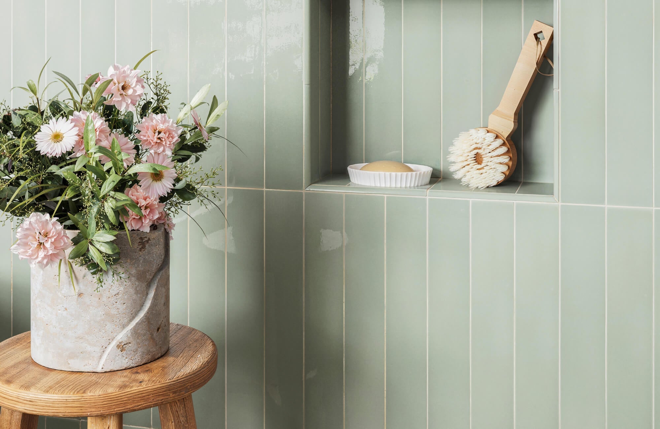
The 3D distance between the white fluted soap dish at column 390, row 176 and the wooden bath brush at column 495, row 138 comes to 16.6 centimetres.
Comparing how far the pink carnation at column 41, row 240 and pixel column 595, row 193 are from the camera, the farther is pixel column 595, row 193.
In camera coordinates, the wooden bath brush at column 495, row 138 has a depth of 124.9 centimetres.
Along the camera's viewing axis, the stone planter pot at column 105, row 310 is 99.9 centimetres out.
The white fluted soap dish at column 390, row 176 has a depth from the camera of 125.6 centimetres.
